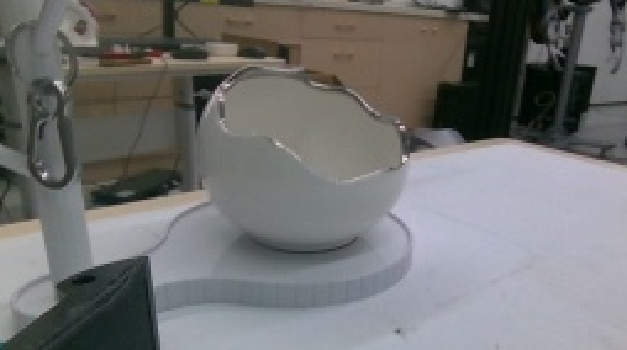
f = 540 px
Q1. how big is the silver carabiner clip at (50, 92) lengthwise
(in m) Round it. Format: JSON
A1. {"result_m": 0.05}

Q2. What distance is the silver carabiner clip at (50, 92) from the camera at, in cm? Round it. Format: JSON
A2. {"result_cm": 23}

